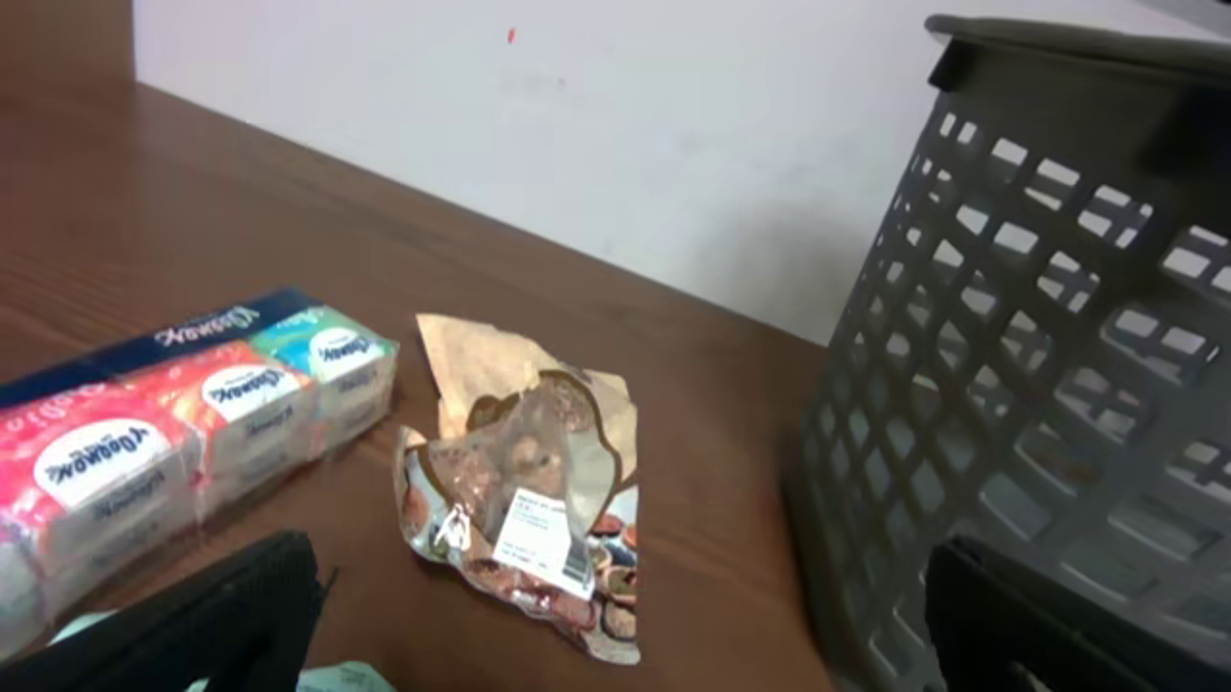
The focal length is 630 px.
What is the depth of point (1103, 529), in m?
0.18
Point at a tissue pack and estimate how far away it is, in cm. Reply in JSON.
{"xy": [175, 412], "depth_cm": 23.1}
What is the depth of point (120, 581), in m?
0.22
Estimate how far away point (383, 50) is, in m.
0.56
